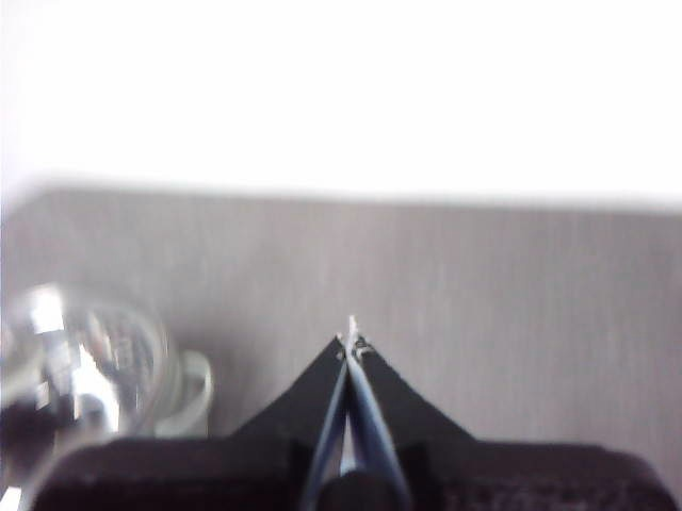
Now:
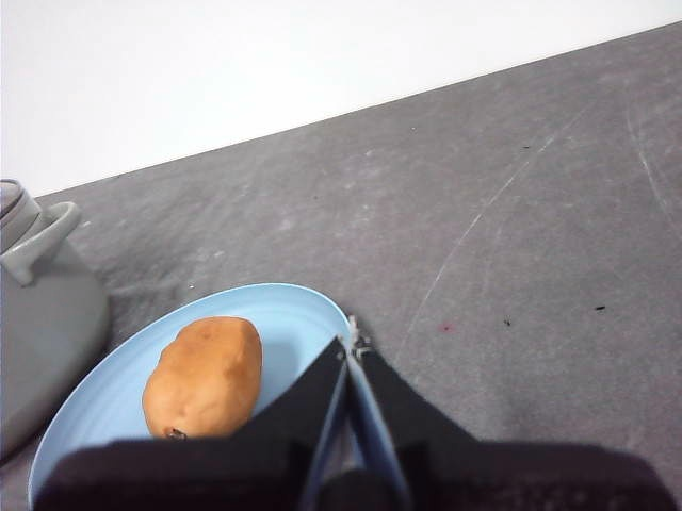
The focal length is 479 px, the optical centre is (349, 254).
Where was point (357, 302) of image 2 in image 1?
hidden
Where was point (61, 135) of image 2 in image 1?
[150, 146]
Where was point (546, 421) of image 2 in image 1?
out of view
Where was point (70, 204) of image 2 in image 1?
[208, 372]
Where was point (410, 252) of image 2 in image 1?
hidden
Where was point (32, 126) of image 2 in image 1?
[124, 131]
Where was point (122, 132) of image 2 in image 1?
[208, 159]
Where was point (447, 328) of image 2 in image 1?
out of view
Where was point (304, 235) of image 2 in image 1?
hidden
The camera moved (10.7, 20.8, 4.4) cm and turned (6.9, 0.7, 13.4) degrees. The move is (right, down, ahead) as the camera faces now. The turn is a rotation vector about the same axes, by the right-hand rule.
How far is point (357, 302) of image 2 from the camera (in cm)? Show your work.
Same point in image 1: hidden, so can't triangulate
Depth ≈ 35.8 cm
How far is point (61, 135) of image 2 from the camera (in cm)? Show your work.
Same point in image 1: (150, 146)
Lens distortion: small
With the camera's turn undone = (150, 146) rotated by (-6.9, -0.7, -13.4) degrees = (133, 253)
Parallax in y = 253 - 135 = 118 px
Pixels from centre = 253 - 254 = -1 px
Depth = (focal length * move down - pixels from centre * move ahead) / parallax = (479 * 20.8 - (-1) * 4.4) / 118 = (9963.2 - (-4.4)) / 118 = 9967.6 / 118 = 84.5 cm
